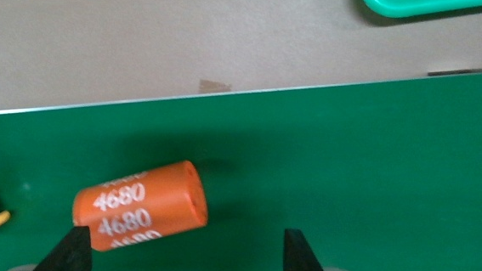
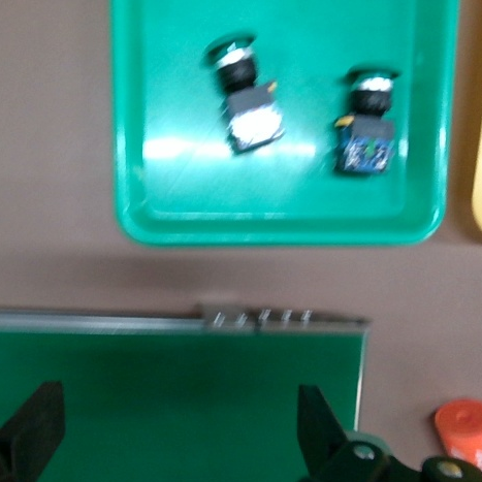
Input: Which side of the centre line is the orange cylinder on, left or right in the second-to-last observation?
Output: Left
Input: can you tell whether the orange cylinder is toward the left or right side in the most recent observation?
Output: Right
